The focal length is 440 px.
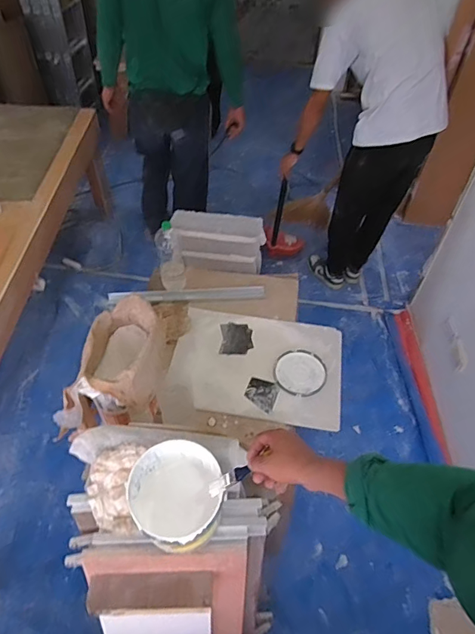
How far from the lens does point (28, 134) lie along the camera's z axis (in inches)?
82.94

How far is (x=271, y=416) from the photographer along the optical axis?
4.420 feet

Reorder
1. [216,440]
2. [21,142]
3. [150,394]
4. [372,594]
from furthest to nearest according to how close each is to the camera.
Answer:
[21,142]
[372,594]
[150,394]
[216,440]

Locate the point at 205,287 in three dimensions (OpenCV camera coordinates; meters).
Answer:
(-0.127, -0.117, 1.731)

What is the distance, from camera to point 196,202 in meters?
2.298

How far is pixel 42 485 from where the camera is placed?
170.3 cm

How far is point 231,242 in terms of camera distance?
1645mm

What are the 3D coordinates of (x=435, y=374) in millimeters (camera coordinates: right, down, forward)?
(922, 267, 2027)

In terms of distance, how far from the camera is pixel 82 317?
7.615ft

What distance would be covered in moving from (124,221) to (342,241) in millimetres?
1366

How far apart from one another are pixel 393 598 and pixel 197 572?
0.909m

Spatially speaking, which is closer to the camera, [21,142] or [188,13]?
[188,13]

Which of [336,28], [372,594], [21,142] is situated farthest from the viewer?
[21,142]

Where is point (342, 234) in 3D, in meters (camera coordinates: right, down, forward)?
(0.548, -0.433, 2.285)

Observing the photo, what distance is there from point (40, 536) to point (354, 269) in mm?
1962

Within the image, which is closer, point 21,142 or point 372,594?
point 372,594

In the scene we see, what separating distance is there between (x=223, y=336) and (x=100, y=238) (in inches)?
56.83

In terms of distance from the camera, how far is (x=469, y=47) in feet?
7.441

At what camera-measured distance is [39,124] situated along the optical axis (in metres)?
2.192

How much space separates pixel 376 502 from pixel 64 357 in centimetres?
193.4

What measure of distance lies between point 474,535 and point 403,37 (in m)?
1.685

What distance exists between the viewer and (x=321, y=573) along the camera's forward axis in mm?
1555

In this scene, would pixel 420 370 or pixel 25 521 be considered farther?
pixel 420 370
